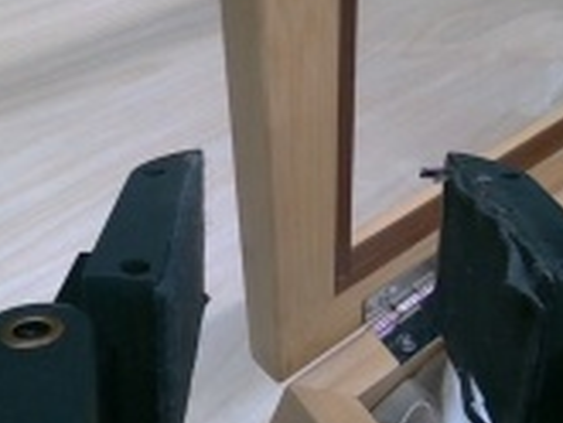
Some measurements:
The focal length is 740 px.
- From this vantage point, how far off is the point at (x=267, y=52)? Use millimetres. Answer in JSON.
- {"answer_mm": 127}
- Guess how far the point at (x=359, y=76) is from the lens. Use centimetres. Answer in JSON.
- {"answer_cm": 15.9}
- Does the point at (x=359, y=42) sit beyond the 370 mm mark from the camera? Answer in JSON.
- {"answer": false}
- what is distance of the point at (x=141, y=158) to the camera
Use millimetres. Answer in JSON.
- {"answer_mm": 307}
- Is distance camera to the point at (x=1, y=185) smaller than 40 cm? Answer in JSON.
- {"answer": true}
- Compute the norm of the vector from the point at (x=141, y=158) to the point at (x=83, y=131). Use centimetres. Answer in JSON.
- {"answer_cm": 2.8}
